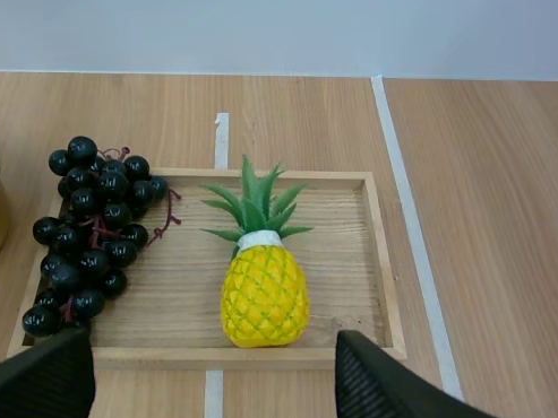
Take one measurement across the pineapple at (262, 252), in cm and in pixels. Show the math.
Actual size ~ 13.2 cm
Edge pixels: (247, 158), (278, 345)
Size in the image = sqrt((278 - 247)**2 + (345 - 158)**2) = 190 px
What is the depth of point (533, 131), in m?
0.442
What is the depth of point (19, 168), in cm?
39.3
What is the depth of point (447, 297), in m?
0.342
